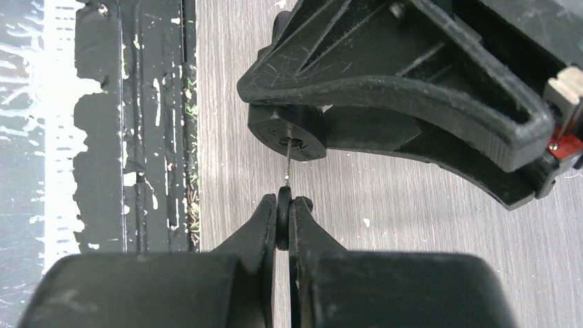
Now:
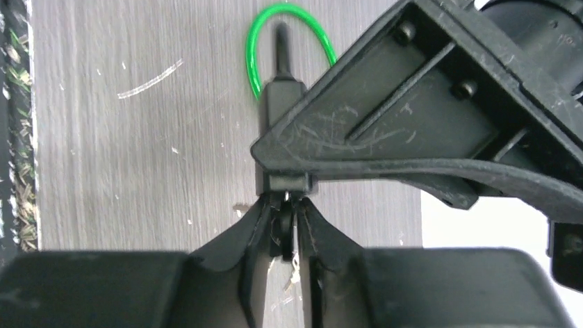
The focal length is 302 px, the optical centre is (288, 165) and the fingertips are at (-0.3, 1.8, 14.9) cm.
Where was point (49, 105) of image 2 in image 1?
[207, 127]
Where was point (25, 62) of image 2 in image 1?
[194, 98]
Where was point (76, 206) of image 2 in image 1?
[224, 207]
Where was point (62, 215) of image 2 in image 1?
[215, 214]
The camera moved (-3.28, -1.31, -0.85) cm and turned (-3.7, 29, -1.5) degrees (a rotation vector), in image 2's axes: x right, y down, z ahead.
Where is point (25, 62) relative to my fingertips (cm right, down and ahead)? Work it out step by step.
Same point in image 1: (194, 98)
Lens distortion: small
Corrected for the turn = (194, 98) rotated by (3.7, -29, 1.5) degrees = (-30, 40)
Shift in x = -30 - 25 = -55 px
Pixels from centre = -30 - 288 = -318 px
Depth = (focal length * move right - pixels from centre * move ahead) / shift = (302 * (-3.28) - (-318) * (-0.85)) / (-55) = (-990.56 - 270.3) / (-55) = -1260.86 / (-55) = 22.9 cm
Right of the camera: about -20.2 cm
Down from the camera: about -7.9 cm
From the fingertips = (right, down, depth) - fingertips = (-20.2, -7.9, 22.9) - (-0.3, 1.8, 14.9) = (-19.9, -9.7, 8.0) cm
Would closing now pinch that exact spot? no
